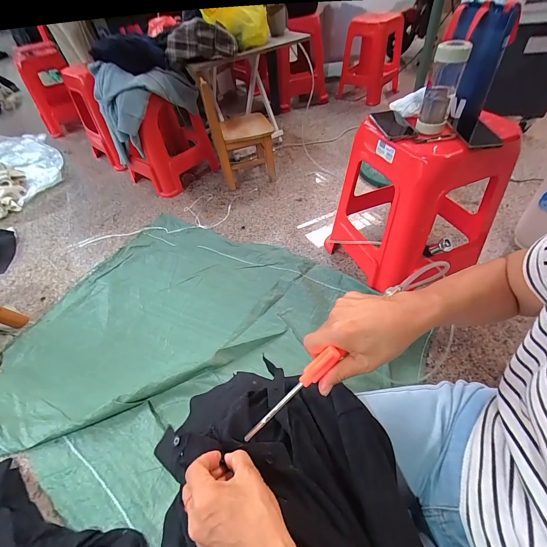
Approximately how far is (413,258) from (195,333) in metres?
0.722

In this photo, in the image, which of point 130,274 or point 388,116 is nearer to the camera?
point 388,116

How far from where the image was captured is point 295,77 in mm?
1971

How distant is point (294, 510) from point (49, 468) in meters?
0.783

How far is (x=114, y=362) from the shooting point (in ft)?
2.958

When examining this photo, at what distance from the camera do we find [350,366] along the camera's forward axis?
305 mm

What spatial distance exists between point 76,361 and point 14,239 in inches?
35.33

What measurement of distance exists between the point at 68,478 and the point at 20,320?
61.7 centimetres

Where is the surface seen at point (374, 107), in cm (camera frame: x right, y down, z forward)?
(74.9, -123.6, 212.6)

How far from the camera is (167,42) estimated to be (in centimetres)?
117.2

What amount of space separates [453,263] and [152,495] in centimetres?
102.0

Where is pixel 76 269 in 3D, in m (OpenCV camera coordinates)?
(-0.846, -0.018, 1.229)

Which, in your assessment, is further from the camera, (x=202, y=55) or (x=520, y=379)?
(x=202, y=55)

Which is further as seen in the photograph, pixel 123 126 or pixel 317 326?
pixel 123 126

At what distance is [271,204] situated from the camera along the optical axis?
138.3cm

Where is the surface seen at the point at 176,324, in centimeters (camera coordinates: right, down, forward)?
(-34.1, 17.8, 100.3)

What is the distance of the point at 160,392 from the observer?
829 millimetres

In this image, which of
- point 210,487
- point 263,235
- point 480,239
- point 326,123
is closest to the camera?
point 210,487

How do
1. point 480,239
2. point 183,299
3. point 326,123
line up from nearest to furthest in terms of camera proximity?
1. point 480,239
2. point 183,299
3. point 326,123

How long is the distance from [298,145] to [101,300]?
1.349 m

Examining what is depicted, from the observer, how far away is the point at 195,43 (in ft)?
3.715

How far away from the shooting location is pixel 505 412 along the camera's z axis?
12.10 inches

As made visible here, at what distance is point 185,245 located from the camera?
1234 millimetres
